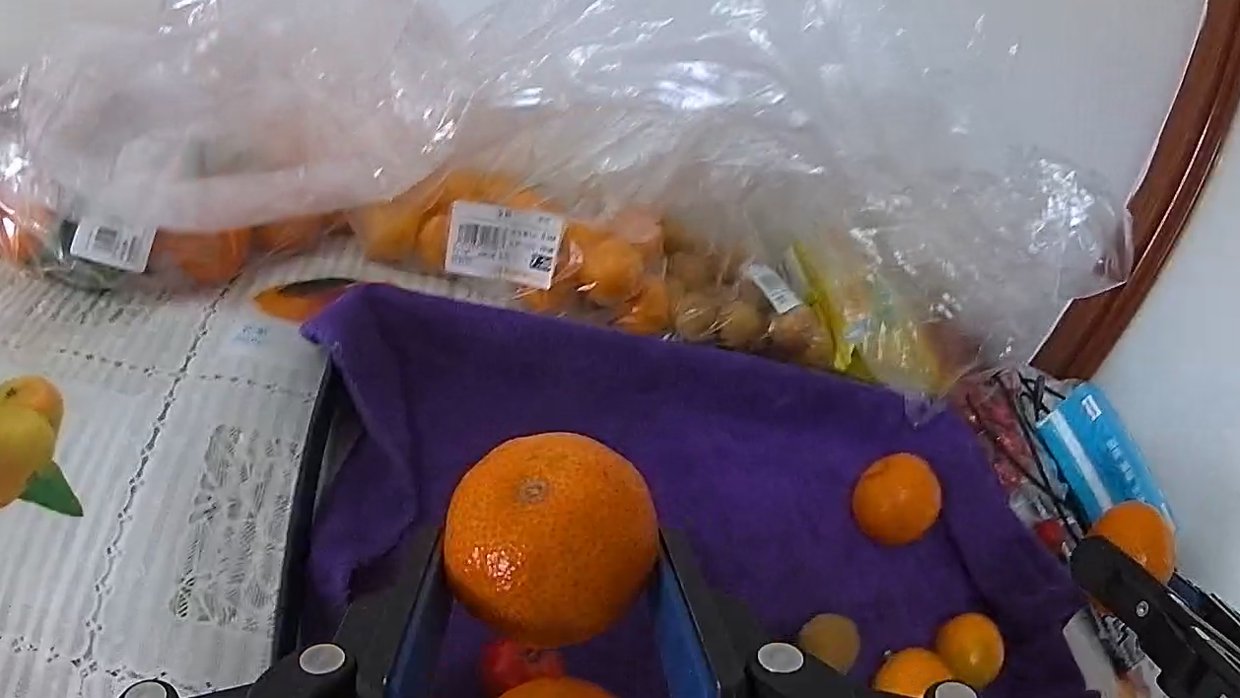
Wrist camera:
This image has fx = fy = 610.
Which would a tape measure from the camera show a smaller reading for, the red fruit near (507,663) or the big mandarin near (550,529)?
the big mandarin
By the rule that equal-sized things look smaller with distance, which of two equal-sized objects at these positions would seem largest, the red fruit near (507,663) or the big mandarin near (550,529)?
the big mandarin
